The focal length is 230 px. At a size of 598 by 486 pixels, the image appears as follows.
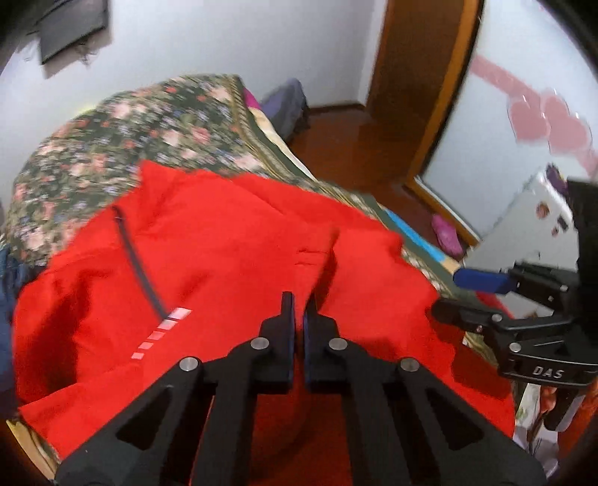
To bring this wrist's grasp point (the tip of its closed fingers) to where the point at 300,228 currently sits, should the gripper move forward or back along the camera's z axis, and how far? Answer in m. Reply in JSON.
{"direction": "forward", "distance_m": 0.052}

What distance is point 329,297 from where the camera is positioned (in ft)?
0.44

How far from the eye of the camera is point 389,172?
4.238ft

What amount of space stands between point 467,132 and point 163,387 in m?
1.19

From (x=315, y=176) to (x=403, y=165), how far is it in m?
0.65

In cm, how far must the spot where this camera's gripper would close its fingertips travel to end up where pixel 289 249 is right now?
5.0

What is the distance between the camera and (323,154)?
4.368 feet

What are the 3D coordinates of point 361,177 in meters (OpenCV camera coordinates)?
(0.350, -0.374, 1.234)

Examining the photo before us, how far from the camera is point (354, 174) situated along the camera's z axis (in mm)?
1239

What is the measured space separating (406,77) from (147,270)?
2.02 m

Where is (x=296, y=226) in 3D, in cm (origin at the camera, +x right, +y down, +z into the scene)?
(-0.3, -1.3, 18.5)

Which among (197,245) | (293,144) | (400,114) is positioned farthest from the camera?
(400,114)

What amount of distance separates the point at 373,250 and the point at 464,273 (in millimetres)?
87

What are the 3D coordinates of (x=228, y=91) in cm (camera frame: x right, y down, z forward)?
(-19.2, -41.3, 50.4)

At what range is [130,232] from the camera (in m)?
0.19

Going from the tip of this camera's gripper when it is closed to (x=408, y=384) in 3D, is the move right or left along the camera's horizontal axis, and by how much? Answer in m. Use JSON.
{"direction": "right", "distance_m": 0.033}

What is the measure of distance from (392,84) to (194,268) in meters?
2.05

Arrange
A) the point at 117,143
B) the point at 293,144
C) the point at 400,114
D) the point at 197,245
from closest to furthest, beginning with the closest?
1. the point at 197,245
2. the point at 117,143
3. the point at 293,144
4. the point at 400,114

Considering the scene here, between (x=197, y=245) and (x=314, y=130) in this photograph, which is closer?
(x=197, y=245)

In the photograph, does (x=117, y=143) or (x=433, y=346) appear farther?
(x=117, y=143)

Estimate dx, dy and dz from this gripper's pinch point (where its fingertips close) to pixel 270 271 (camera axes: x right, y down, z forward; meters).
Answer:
(-0.020, -0.015, 0.031)

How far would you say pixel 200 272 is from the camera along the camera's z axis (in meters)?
0.17

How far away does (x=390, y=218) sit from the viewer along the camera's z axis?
0.29 metres

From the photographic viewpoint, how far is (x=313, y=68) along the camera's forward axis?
4.455ft

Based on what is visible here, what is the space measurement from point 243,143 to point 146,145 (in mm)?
229

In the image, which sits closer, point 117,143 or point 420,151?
point 117,143

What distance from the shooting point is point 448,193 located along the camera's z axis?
98.5 cm
